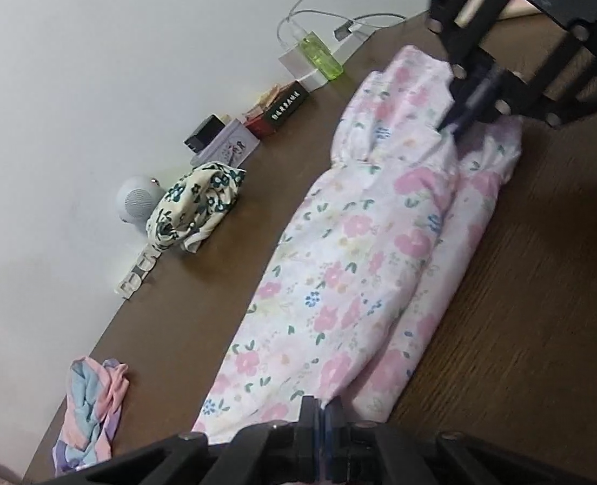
Q1. How far away from the viewer does pixel x=161, y=374 sit? (Unit: mm) Digits only.
A1. 363

Q2. distance camera pixel x=311, y=157
(Unit: mm) Digits only.
A2. 454

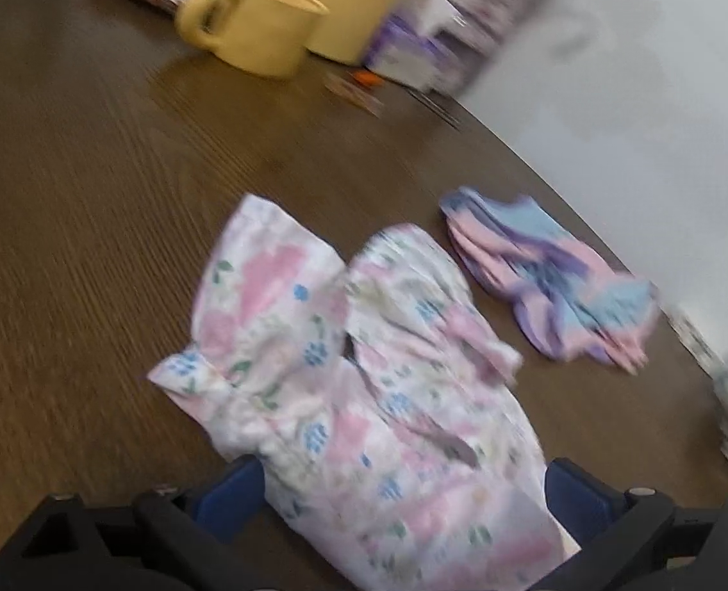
Q3. How far away from the viewer does pixel x=727, y=415 sit? (Unit: mm) Digits only.
A3. 440

Q4. distance camera pixel x=13, y=342
(Unit: mm) Digits only.
A4. 141

